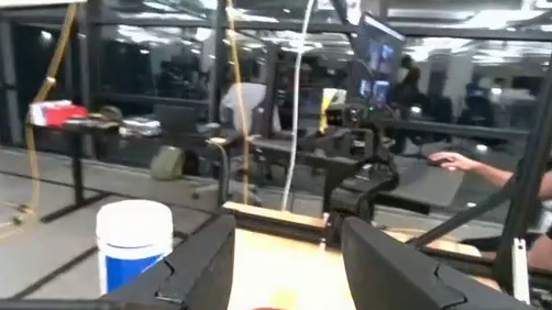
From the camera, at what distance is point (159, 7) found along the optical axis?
3.680 metres

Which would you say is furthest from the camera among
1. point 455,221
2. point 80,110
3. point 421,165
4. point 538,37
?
point 538,37

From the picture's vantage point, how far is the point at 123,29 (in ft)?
12.426

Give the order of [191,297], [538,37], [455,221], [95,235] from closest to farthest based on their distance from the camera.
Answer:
[191,297] → [455,221] → [95,235] → [538,37]

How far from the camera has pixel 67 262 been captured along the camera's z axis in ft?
7.059

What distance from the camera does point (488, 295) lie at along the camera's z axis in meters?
0.063

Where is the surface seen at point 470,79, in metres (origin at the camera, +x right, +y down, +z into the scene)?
(1.746, -0.677, 3.332)

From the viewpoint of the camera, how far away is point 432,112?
3.428 meters

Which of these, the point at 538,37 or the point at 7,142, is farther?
the point at 7,142

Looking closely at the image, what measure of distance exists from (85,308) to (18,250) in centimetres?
281.1

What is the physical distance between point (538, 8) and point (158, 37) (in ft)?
11.480

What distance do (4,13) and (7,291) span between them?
372.5 cm

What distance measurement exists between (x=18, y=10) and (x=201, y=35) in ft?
7.648

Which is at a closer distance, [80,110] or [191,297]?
[191,297]

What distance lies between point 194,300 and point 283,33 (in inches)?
143.55

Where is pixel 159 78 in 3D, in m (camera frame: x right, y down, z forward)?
(-1.249, -0.819, 3.784)

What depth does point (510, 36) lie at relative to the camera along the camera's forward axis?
10.612ft

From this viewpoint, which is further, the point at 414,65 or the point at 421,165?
the point at 414,65

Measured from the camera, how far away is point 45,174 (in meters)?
3.662

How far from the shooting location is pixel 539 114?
2.494ft

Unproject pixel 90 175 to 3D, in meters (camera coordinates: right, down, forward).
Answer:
(-2.027, 0.222, 3.757)

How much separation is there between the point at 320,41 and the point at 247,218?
2754 mm

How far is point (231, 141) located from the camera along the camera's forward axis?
8.236ft
